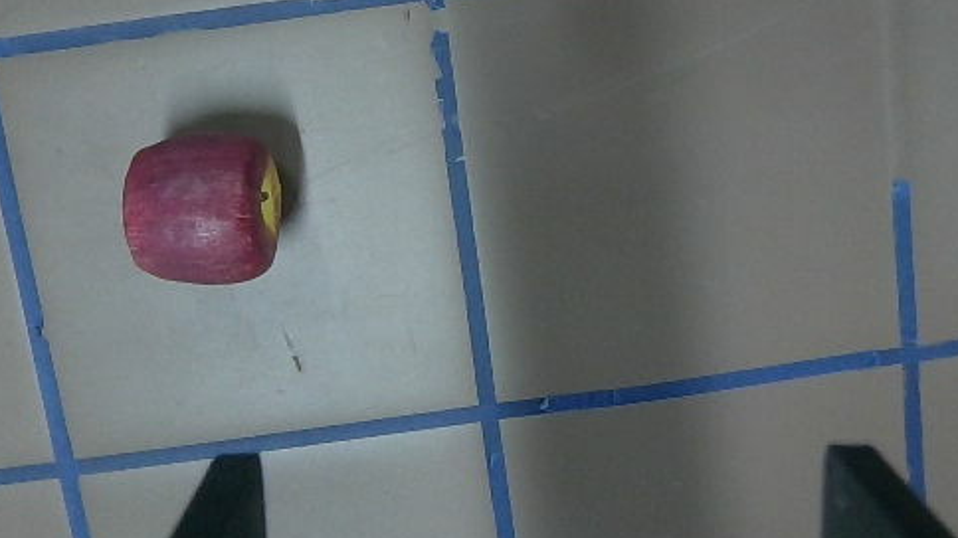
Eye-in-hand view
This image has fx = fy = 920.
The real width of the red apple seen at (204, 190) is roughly 0.07 m.
